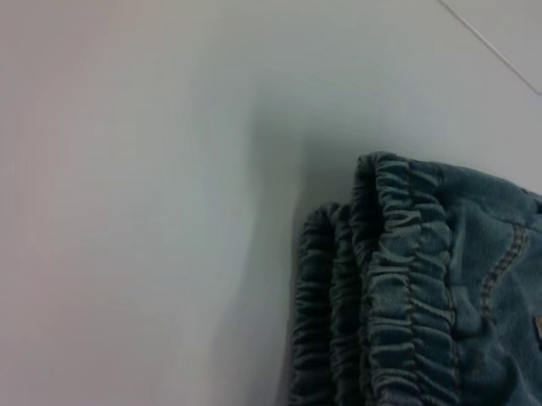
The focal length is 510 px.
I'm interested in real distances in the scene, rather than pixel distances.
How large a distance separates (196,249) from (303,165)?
70 millimetres

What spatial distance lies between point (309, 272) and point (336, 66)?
0.379ft

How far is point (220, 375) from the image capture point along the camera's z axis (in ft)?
0.61

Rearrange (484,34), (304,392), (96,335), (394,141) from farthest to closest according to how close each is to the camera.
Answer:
(484,34), (394,141), (304,392), (96,335)

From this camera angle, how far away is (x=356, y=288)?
21.0 cm

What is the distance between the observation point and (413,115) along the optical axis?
0.30m

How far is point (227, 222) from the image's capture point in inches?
8.12

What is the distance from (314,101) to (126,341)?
0.14 meters

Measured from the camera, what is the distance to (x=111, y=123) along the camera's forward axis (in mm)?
188

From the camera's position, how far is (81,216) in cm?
17.4

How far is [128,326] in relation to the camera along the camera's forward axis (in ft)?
0.57

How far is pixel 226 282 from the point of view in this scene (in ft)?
0.65

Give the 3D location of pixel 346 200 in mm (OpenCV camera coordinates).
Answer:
(40, -2, 251)

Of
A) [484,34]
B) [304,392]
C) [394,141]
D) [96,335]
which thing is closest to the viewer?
[96,335]

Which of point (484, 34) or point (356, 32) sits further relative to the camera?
point (484, 34)

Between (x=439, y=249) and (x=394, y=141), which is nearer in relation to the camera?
(x=439, y=249)

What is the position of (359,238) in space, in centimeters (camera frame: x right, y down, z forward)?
(3.8, 1.3, 21.0)

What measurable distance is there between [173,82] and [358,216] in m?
0.09

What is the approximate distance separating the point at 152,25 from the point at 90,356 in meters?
0.13

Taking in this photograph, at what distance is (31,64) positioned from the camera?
177 millimetres

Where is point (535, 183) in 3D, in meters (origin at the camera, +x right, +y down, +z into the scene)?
(0.189, -0.015, 0.364)

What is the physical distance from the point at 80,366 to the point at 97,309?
0.02 meters

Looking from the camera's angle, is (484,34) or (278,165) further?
(484,34)
